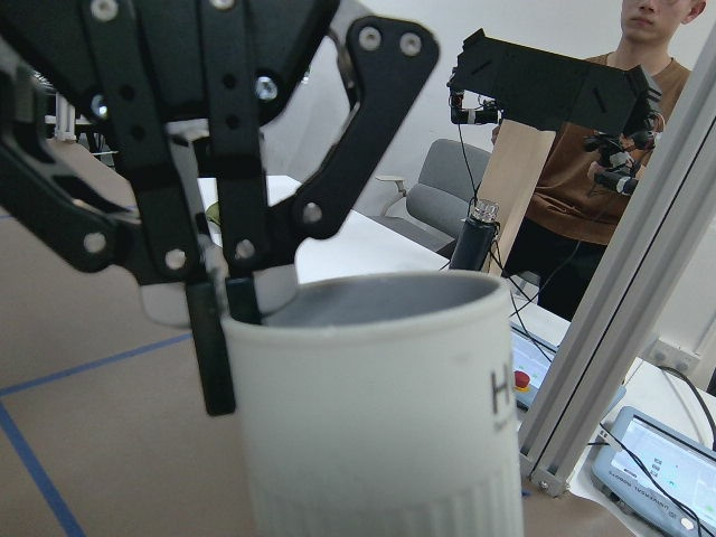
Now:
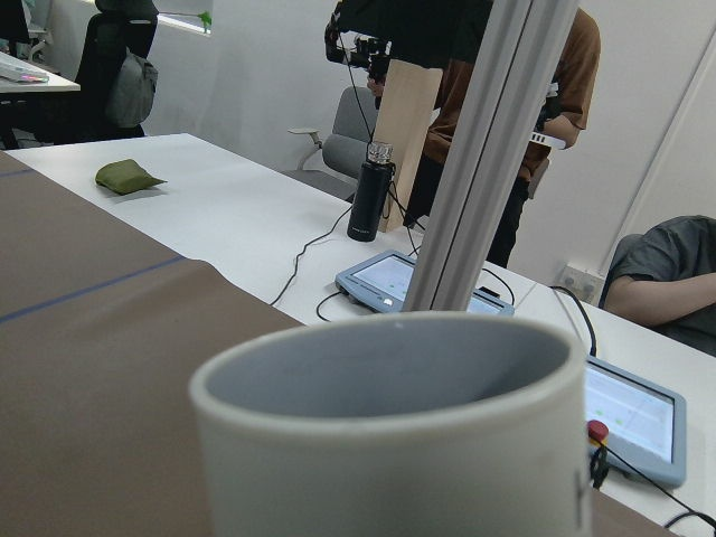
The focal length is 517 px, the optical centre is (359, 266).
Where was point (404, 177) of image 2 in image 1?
[505, 236]
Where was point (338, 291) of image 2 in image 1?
hidden
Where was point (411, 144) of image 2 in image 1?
[516, 204]
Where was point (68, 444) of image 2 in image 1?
[198, 494]
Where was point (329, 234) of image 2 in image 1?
hidden
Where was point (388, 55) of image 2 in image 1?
[502, 115]
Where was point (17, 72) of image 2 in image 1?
hidden
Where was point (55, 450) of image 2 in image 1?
[186, 499]
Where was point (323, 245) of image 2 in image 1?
hidden
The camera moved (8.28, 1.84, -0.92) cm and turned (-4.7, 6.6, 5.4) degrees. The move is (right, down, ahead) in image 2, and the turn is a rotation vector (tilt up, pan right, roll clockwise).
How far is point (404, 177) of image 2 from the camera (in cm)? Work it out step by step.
Same point in image 1: (505, 236)
Lens distortion: small
Without the rotation = (505, 236) rotated by (4.7, -6.6, -5.4) degrees = (438, 184)
Parallax in x = 438 − 404 = 34 px
Pixels from centre = 438 − 359 = 79 px
Depth = (focal length × move right − pixels from centre × move ahead) / parallax = (517 × 8.28 − 79 × (-0.92)) / 34 = (4280.76 − (-72.68)) / 34 = 4353.44 / 34 = 128.0 cm
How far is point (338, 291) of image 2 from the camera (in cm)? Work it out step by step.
Same point in image 1: hidden, so can't triangulate
Depth by eye ≈ 99.1 cm
